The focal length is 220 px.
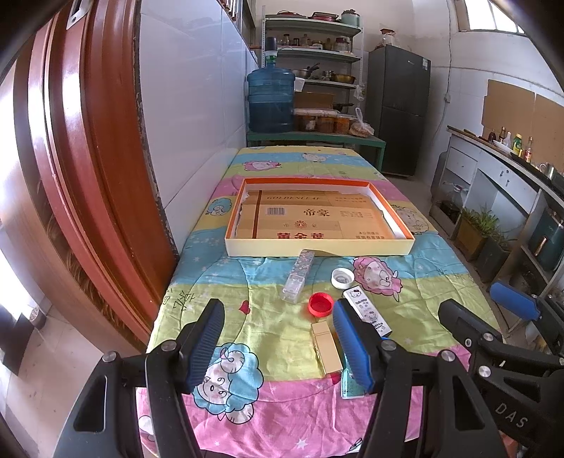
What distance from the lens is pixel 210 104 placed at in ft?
1.433

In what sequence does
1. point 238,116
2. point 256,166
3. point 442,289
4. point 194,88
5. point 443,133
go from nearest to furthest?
point 442,289
point 194,88
point 256,166
point 238,116
point 443,133

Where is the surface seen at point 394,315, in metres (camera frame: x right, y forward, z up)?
(0.145, 0.237, -0.089)

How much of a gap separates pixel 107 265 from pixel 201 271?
13.8 cm

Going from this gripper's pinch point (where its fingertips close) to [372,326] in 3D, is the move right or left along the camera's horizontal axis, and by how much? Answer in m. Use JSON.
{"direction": "right", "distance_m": 0.043}

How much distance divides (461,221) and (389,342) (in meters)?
1.567

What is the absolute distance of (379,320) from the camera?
0.222 meters

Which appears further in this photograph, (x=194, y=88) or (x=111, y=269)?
(x=194, y=88)

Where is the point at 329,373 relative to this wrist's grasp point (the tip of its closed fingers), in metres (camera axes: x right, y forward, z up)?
(0.051, 0.057, -0.096)

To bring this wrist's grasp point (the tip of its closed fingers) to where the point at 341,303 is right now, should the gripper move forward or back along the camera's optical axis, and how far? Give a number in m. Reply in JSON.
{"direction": "back", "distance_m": 0.019}

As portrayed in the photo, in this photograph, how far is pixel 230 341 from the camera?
216mm

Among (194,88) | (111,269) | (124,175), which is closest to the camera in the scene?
(124,175)

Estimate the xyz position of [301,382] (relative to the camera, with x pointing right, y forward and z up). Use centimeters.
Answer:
(2.1, 18.2, -13.5)

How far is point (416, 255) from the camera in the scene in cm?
32.8

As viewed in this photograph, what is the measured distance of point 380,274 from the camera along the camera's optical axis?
29.2cm

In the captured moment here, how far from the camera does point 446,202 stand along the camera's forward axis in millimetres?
1303

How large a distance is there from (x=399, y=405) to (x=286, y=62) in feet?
8.584

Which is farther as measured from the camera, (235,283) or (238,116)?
(238,116)

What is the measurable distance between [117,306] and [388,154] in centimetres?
243.0

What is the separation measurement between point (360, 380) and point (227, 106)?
0.767 meters

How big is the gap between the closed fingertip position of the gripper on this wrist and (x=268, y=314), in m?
0.125

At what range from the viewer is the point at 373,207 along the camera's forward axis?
437mm

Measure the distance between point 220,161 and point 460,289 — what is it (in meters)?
0.646

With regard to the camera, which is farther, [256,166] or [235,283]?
[256,166]

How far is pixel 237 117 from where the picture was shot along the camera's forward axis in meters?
0.790

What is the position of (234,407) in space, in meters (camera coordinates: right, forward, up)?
(-0.042, 0.157, -0.152)

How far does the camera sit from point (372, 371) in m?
0.063
